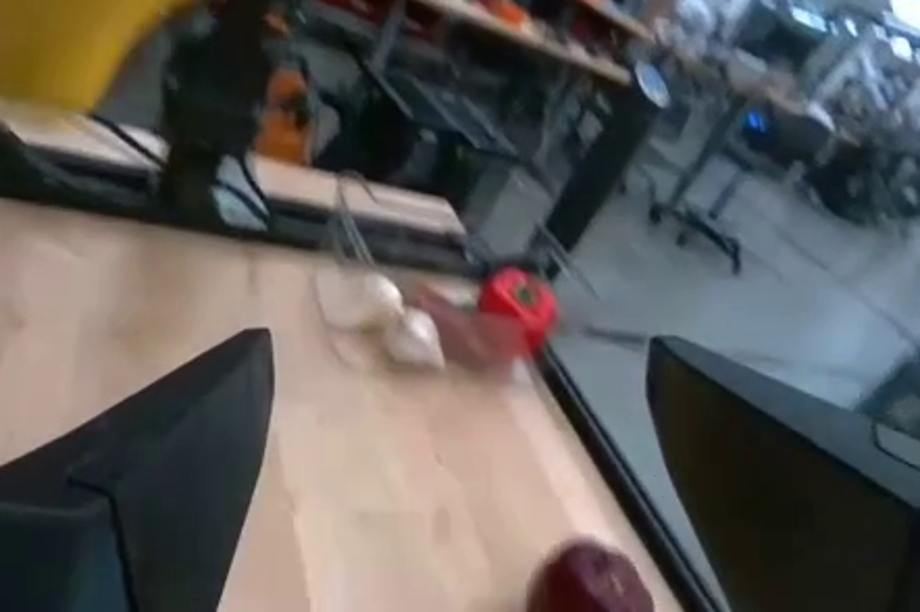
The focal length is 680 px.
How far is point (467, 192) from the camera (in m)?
2.514
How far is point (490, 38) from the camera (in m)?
3.727
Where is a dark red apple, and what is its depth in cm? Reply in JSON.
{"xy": [585, 581], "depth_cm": 39.9}
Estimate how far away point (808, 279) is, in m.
4.402
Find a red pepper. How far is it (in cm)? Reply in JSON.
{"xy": [515, 292], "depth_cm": 66.0}
